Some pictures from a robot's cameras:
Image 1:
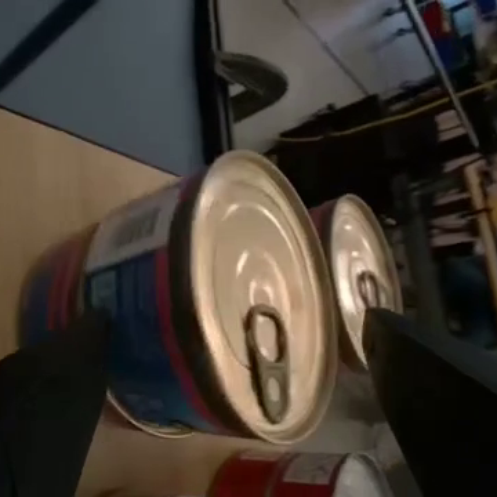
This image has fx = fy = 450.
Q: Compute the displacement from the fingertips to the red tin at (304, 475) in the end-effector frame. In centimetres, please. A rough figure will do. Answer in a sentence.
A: Your fingertips get to the red tin at (304, 475) if you move the hand 4 centimeters right, 11 centimeters down and 6 centimeters forward.
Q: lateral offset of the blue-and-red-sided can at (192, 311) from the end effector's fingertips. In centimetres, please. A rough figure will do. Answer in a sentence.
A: For the fingers to line up with the blue-and-red-sided can at (192, 311), the hand should shift 1 centimeter left.
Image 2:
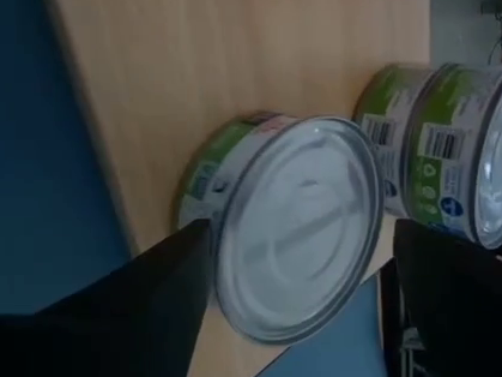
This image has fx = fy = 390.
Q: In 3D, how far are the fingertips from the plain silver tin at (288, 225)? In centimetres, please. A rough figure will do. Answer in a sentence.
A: The plain silver tin at (288, 225) lies roughly 2 centimeters from the fingertips.
